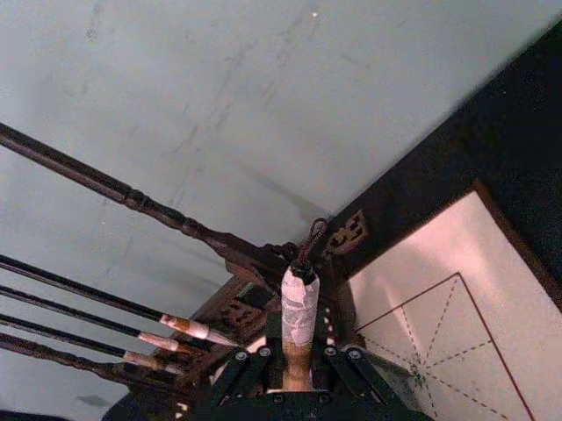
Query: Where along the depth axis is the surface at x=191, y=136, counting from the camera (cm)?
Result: about 33.4 centimeters
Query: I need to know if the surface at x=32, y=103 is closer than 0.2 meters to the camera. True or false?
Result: false
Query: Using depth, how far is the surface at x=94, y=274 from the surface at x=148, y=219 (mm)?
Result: about 143 millimeters
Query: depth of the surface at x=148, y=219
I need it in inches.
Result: about 16.0 inches
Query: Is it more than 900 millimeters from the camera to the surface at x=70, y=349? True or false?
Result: false
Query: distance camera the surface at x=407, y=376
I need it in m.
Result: about 0.231 meters
